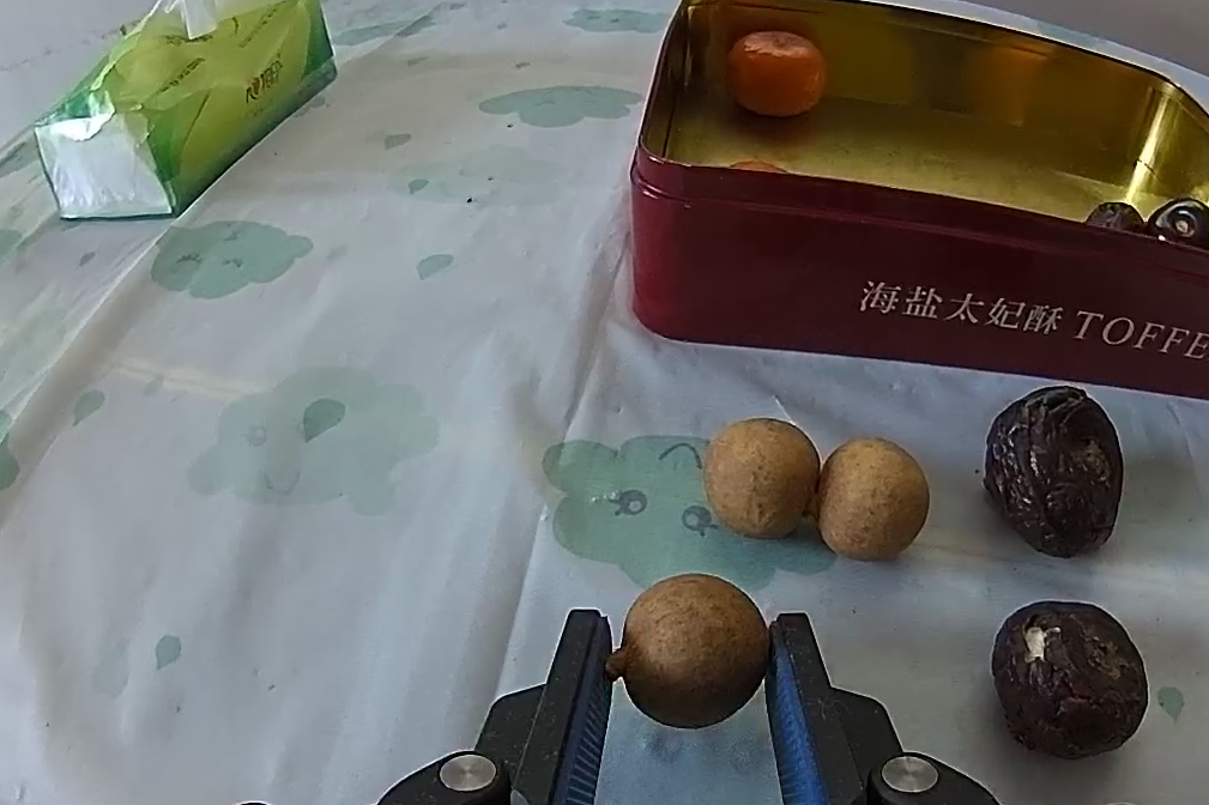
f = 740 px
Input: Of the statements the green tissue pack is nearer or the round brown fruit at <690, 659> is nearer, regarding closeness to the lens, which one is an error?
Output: the green tissue pack is nearer
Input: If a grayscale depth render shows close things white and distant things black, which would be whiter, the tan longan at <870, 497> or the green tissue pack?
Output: the tan longan
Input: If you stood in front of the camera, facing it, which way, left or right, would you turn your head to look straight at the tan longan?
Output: left
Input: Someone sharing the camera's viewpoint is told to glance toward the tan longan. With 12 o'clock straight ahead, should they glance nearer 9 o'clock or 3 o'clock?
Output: 3 o'clock
